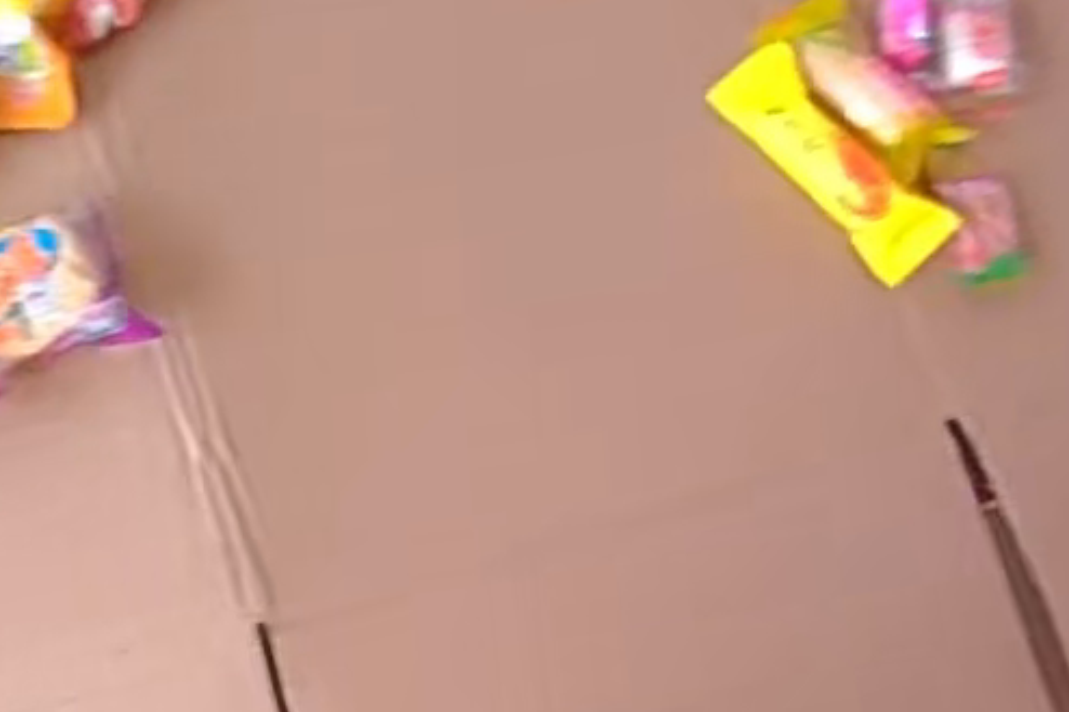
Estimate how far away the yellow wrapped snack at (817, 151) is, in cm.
40.9
